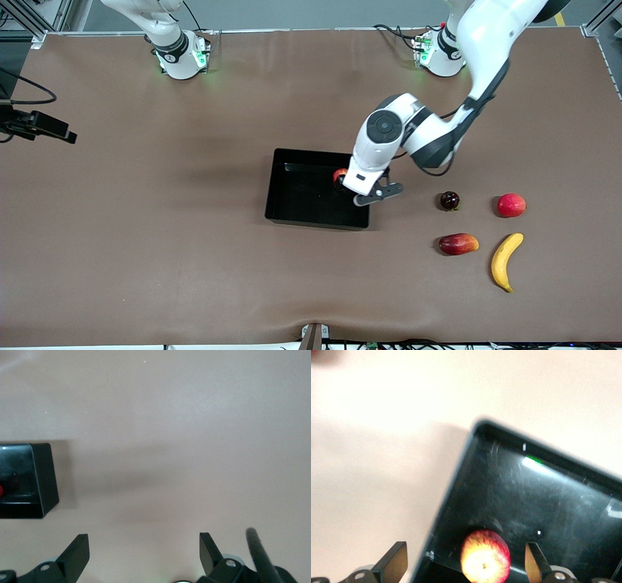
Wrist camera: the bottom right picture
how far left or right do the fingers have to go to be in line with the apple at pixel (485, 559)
1.8 centimeters right.
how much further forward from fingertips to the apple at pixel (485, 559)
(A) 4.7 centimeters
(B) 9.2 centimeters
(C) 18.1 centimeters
(B) 9.2 centimeters
